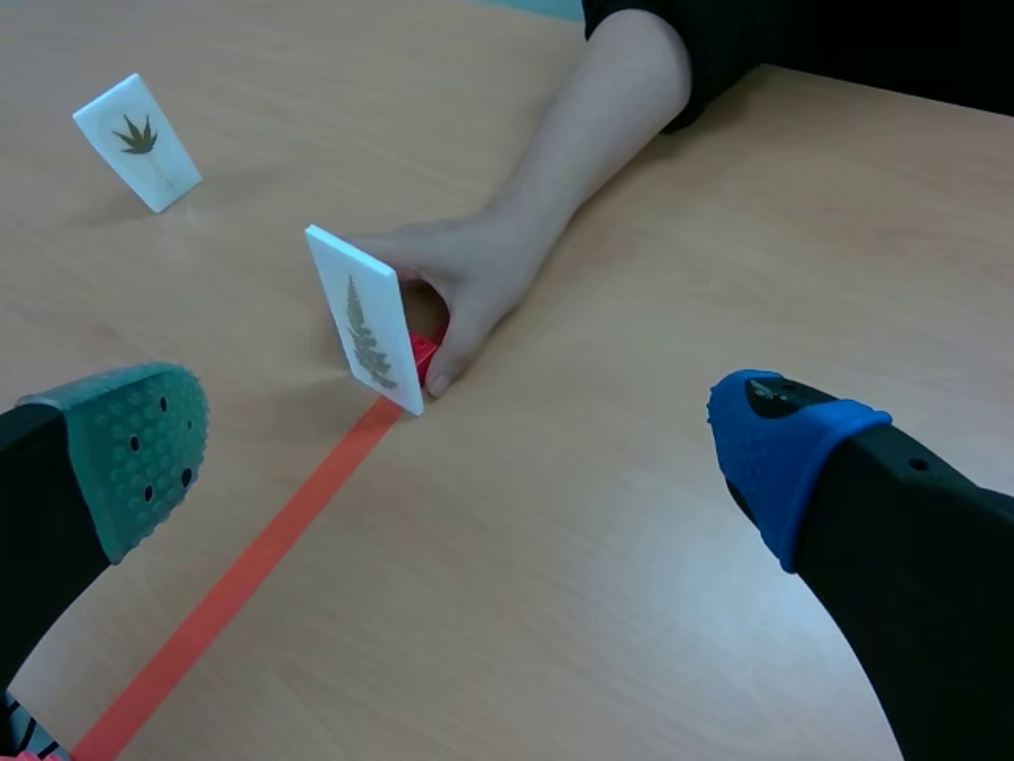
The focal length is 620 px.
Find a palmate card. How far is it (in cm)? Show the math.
Location: (124, 126)
Opposite edges: (111, 166), (170, 127)
Size in pixels = sqrt((170 - 111)^2 + (166 - 127)^2) = 71 px
Real size ≈ 5.7 cm
Distance from the camera = focal length * real size / size in pixels = 620 * 5.7 / 71 = 49.8 cm
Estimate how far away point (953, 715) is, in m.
0.065
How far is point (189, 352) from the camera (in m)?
0.425
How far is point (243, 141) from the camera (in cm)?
57.5
